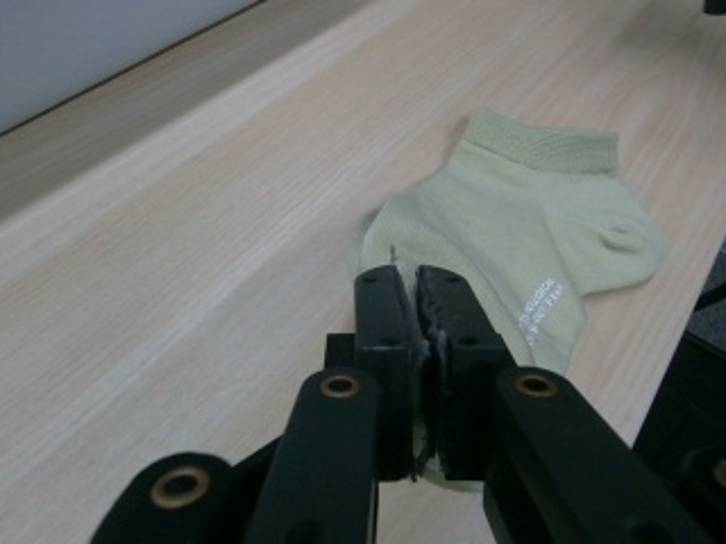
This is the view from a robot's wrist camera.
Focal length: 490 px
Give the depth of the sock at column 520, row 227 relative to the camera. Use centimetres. approx. 19.9 cm
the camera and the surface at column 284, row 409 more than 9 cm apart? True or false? true
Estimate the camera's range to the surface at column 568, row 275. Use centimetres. approx. 19.3 cm
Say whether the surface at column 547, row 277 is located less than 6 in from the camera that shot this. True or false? false
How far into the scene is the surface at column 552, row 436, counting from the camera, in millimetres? approx. 58 mm
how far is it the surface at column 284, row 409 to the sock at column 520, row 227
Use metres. approx. 0.116 m
